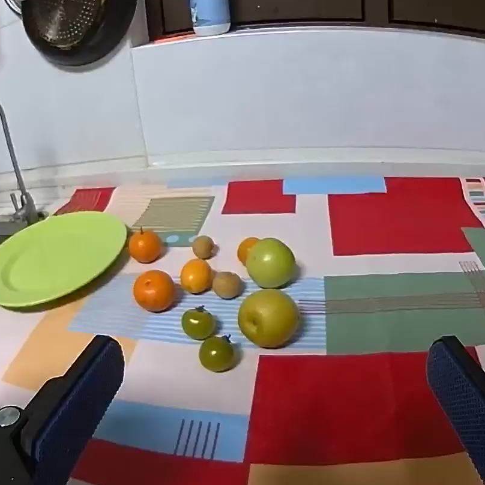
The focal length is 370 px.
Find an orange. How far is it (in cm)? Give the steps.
Location: (154, 290)
Edges: (154, 269), (154, 312)
Apparent span = 312 − 269 = 43 px
Physical span ≈ 4.1 cm
Distance = focal length × physical span ÷ apparent span = 370 × 4.1 ÷ 43 = 35.3 cm
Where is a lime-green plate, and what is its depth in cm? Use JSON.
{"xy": [57, 254], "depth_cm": 44.0}
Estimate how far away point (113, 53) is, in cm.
51.1
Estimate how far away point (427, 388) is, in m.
0.251
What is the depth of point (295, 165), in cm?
57.3
